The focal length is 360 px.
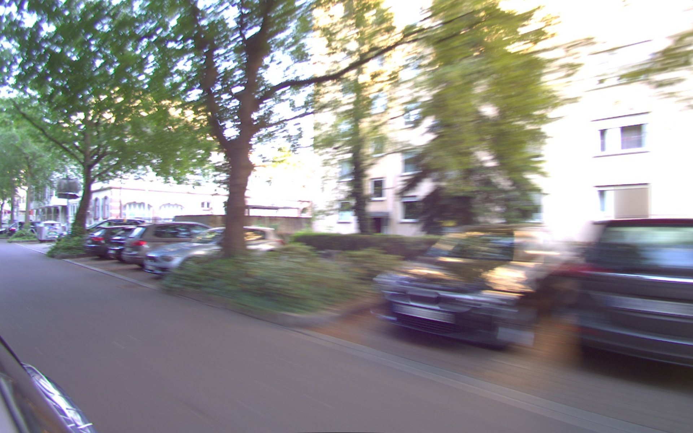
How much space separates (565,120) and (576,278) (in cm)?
470

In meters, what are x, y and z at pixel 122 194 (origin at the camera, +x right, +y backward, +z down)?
(-19.99, -32.89, -1.86)

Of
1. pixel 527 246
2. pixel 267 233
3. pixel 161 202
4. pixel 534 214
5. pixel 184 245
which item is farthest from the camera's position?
pixel 161 202

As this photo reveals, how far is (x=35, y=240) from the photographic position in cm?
2838

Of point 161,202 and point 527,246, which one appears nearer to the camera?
point 527,246

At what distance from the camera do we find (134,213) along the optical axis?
111 feet

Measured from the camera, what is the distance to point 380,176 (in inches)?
911

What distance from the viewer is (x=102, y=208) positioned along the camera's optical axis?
112 ft

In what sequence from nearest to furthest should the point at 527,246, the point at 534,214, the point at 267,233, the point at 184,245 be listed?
1. the point at 527,246
2. the point at 184,245
3. the point at 267,233
4. the point at 534,214

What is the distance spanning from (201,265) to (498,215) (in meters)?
10.0

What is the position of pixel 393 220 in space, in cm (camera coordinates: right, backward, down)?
(318, -2202, 32)

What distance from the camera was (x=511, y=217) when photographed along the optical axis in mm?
12913

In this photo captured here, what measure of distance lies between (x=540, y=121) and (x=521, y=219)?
7.05m

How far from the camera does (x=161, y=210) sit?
35827 mm

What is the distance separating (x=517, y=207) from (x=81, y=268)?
1600 centimetres

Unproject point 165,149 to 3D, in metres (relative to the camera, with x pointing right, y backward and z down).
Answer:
(-6.60, -13.53, -2.40)

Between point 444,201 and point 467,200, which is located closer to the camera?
point 467,200

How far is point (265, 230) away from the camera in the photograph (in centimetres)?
1219

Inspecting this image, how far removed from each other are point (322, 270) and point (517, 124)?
5364 mm

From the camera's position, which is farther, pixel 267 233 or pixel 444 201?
pixel 444 201

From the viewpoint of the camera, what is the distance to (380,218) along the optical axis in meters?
23.1

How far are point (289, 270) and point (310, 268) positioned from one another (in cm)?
116

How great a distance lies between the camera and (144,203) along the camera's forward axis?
29.6 meters
